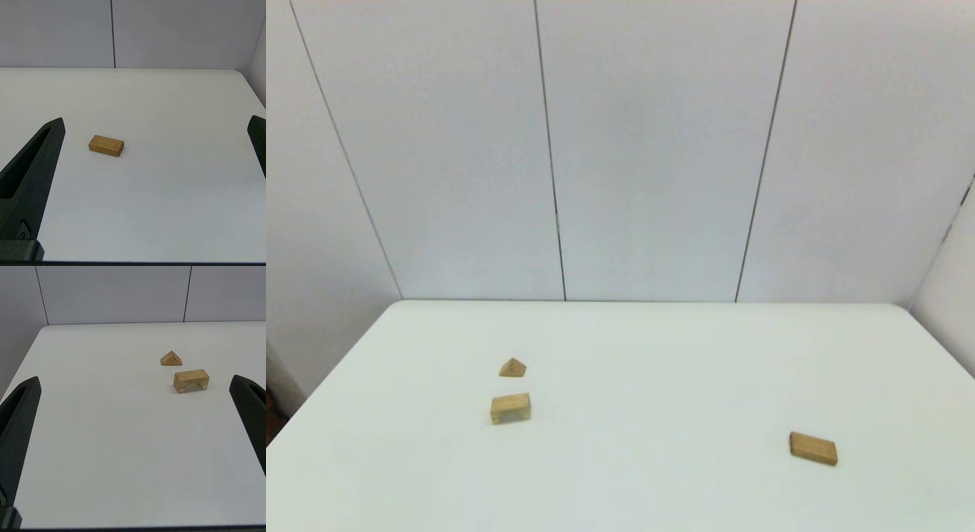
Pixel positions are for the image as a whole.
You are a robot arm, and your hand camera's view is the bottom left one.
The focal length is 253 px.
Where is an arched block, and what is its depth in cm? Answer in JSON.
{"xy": [191, 380], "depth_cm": 47.3}
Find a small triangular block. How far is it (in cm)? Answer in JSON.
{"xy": [172, 358], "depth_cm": 55.8}
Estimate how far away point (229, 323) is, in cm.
71.2
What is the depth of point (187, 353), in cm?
59.5
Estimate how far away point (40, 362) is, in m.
0.58
